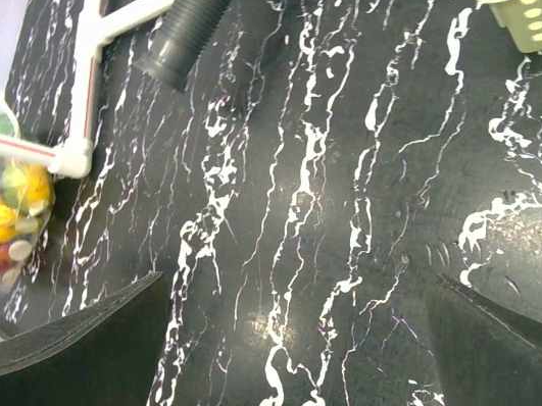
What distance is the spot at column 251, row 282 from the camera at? 40.8 centimetres.
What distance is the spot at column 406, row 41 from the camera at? 35.6 centimetres.
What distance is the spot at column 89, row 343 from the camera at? 9.4 centimetres.
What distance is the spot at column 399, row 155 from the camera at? 34.1 centimetres.
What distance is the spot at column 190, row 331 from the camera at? 44.4 centimetres.
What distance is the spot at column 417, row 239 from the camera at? 31.9 centimetres.
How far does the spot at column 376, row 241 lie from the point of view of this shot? 33.9 centimetres.
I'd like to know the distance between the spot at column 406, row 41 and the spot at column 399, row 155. 9.6 centimetres.
